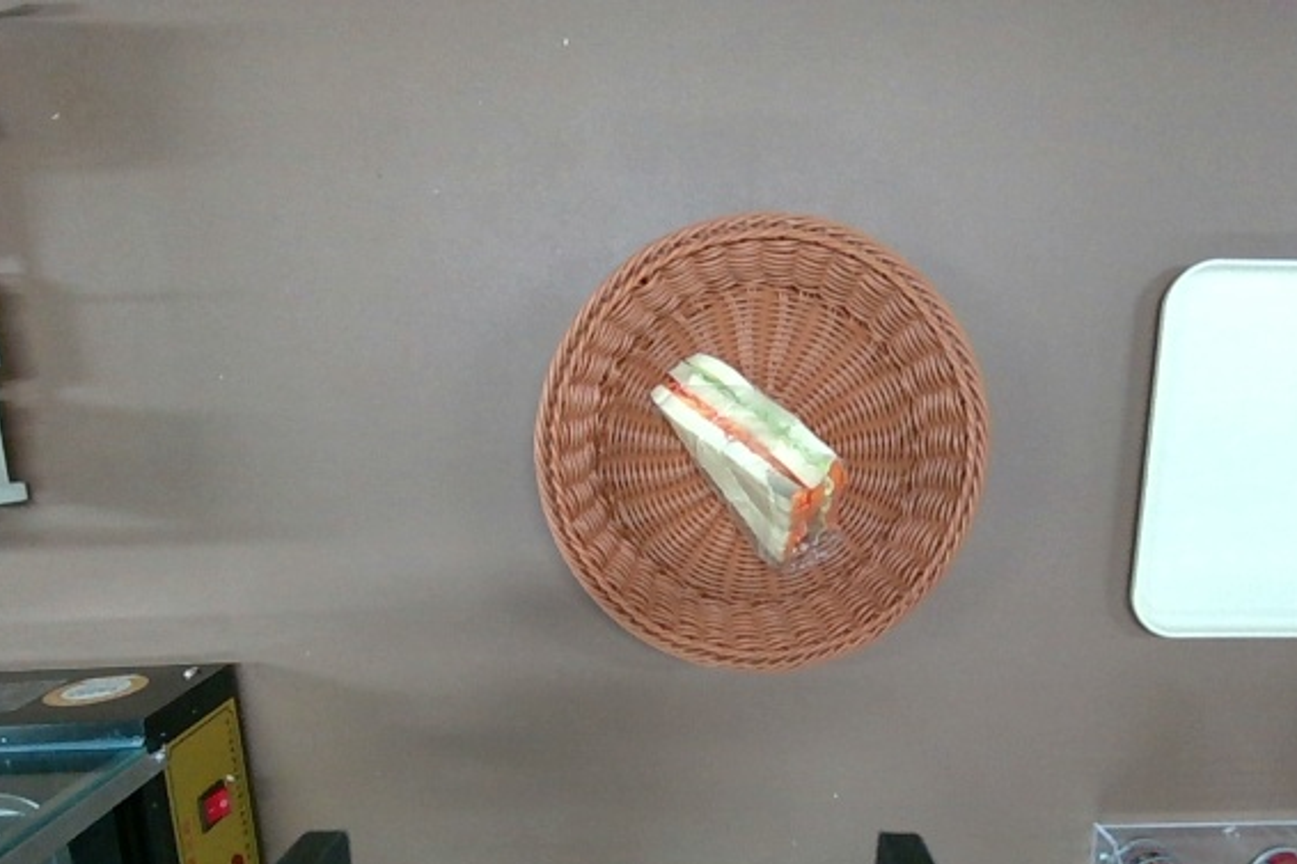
Hey, can you tell me if the basket at (615, 551) is narrower than 20 inches? True or false?
True.
Moving the sandwich toward the tray at (1288, 457): is that a move to the left or to the right in this view?
Right.
Looking through the camera, how would the basket at (615, 551) have to move, left/right, up/down and forward/back, to end up at the tray at (1288, 457)? In inches, please.
Right 18.8 inches, up 2.6 inches, forward 0.6 inches.
